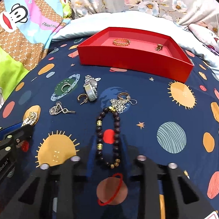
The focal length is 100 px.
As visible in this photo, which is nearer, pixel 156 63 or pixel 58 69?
pixel 156 63

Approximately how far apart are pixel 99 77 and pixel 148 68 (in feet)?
0.325

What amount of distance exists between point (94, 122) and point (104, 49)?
0.457ft

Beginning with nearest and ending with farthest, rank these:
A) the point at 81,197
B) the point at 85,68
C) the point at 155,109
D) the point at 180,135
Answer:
the point at 81,197, the point at 180,135, the point at 155,109, the point at 85,68

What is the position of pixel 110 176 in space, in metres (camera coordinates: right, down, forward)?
(0.002, 0.075, 0.101)

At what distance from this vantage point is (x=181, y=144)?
0.114 m

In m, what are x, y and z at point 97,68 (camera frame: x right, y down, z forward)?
(-0.027, -0.088, 0.212)

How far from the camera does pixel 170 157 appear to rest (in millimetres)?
106

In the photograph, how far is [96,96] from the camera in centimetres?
15.8

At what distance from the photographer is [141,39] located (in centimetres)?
31.8

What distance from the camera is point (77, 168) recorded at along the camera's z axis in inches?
2.63

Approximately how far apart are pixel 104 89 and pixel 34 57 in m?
0.384

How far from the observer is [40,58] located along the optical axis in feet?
1.078

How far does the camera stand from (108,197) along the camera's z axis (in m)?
0.085

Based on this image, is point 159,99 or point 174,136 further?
point 159,99

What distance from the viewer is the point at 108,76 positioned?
194mm

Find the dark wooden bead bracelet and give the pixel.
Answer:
(108, 134)

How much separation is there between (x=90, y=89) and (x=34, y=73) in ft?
0.739
